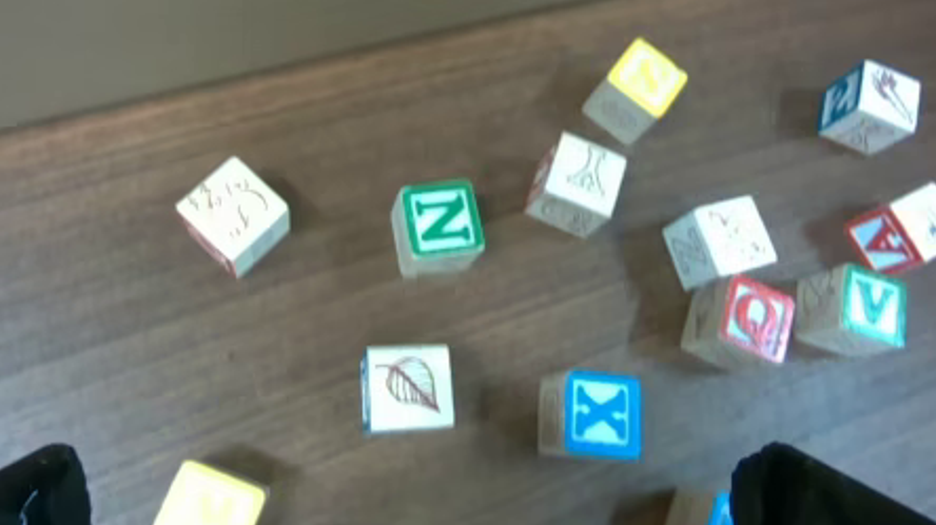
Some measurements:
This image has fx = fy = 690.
[request] Turn the image a quarter turn counterclockwise. Which of the white cube seen at (x=232, y=211) or the yellow cube seen at (x=213, y=502) would then be further left? Answer in JSON.
[reply] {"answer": "the white cube"}
[request] Looking through the camera, which side of the red leaf drawing seen at (x=410, y=382) does the yellow cube seen at (x=213, y=502) sit on, left or right? Answer in JSON.
[reply] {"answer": "left"}
[request] Starting at the red leaf drawing seen at (x=410, y=382) and applying the offset to the yellow cube seen at (x=213, y=502) twice, on which side of the yellow cube seen at (x=213, y=502) do you land, left or right? Answer in JSON.
[reply] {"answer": "left"}
[request] If the arm jogs its gripper a bit to the left in the camera image, does that move it away from or toward the white cube seen at (x=232, y=211)? Answer in JSON.
[reply] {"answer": "toward"}
